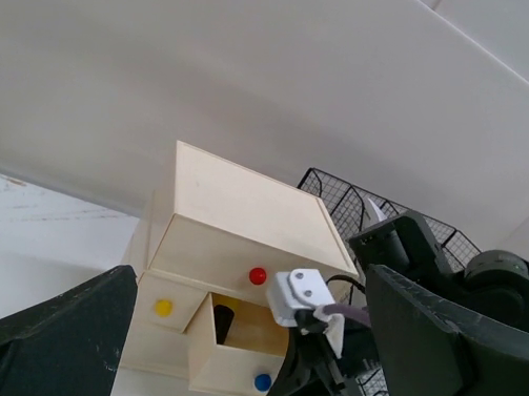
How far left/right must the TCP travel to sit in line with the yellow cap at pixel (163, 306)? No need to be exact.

left by 105 millimeters

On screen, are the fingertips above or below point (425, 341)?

above

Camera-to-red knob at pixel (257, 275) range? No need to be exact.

445 millimeters

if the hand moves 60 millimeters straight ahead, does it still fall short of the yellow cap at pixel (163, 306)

yes

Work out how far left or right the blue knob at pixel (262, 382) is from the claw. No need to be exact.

right by 5 millimeters

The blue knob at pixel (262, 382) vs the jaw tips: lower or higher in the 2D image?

lower

